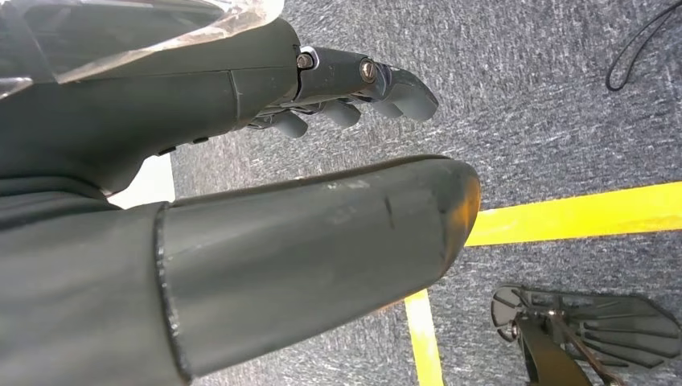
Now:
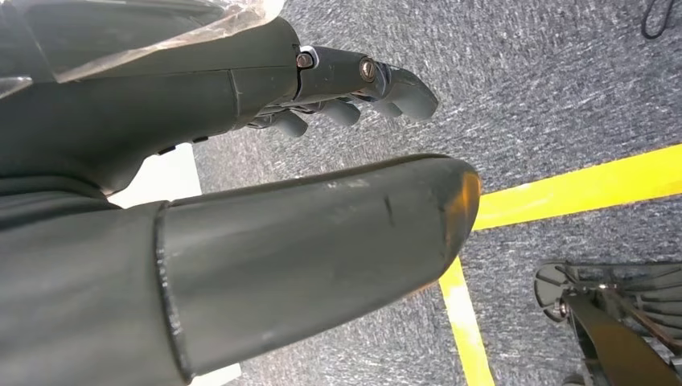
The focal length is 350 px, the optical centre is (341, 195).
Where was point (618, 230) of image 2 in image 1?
[570, 261]
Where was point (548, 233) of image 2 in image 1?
[508, 258]
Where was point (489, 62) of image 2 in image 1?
[469, 90]
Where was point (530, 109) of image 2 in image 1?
[503, 140]
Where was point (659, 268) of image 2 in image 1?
[602, 299]
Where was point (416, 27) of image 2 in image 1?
[404, 47]
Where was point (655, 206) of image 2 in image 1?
[604, 242]
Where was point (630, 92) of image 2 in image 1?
[592, 135]
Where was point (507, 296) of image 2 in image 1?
[466, 313]
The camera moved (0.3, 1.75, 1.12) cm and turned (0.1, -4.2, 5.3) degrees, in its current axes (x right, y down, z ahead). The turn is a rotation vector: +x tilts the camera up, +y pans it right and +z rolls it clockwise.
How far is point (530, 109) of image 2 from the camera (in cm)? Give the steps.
In image 1: (503, 140)
Lens distortion: small
Corrected for the turn = (503, 140) rotated by (-0.1, 4.2, -5.3) degrees = (529, 122)
Parallax in y = 122 − 109 = 13 px
Pixels from centre = 122 − 195 = -73 px
Depth = (focal length × move down − pixels from centre × move ahead) ÷ parallax = (350 × 1.75 − (-73) × 1.12) ÷ 13 = (612.5 − (-81.76)) ÷ 13 = 694.26 ÷ 13 = 53.4 cm
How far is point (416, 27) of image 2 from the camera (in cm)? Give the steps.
In image 1: (404, 47)
Lens distortion: small
Corrected for the turn = (404, 47) rotated by (-0.1, 4.2, -5.3) degrees = (417, 39)
Parallax in y = 39 − 27 = 12 px
Pixels from centre = 39 − 195 = -156 px
Depth = (focal length × move down − pixels from centre × move ahead) ÷ parallax = (350 × 1.75 − (-156) × 1.12) ÷ 12 = (612.5 − (-174.72)) ÷ 12 = 787.22 ÷ 12 = 65.6 cm
